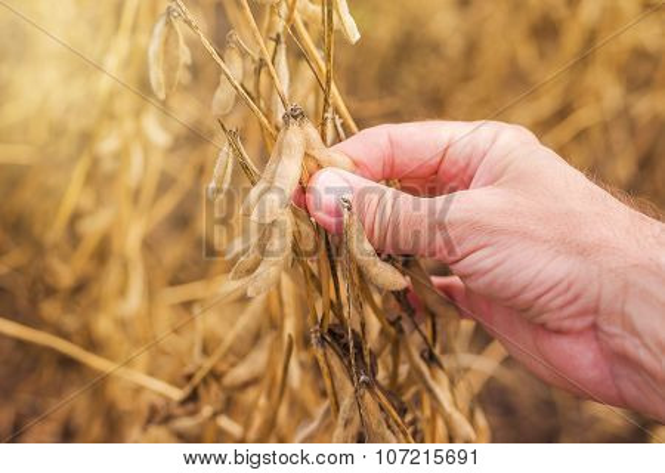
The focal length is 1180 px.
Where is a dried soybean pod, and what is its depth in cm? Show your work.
Pixel: (282, 175)
Edge pixels: (266, 222), (299, 127)
Span in pixels = √((299 − 266)² + (222 − 127)²) = 101 px
True span ≈ 4.3 cm
Depth = focal length × true span / span in pixels = 1180 × 4.3 / 101 = 50.2 cm
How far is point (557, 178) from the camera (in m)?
0.589
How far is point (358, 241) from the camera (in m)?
0.521
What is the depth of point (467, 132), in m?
0.650
